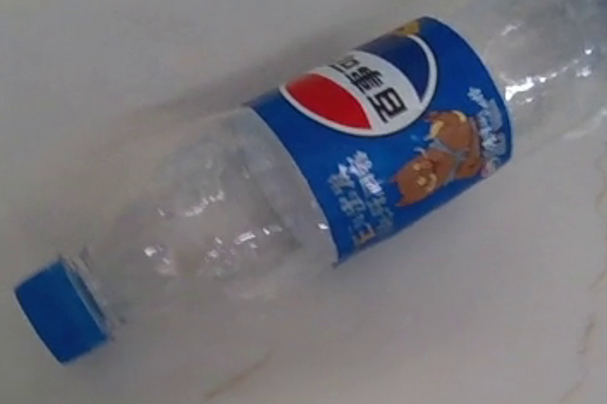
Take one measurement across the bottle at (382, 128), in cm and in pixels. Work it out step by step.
Physical size: about 6.0 cm
Edge pixels: (336, 61), (435, 207)
Size in pixels = sqrt((435 - 336)^2 + (207 - 61)^2) = 176 px
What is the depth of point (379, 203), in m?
0.218
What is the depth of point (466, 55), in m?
0.226
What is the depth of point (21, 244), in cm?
24.9
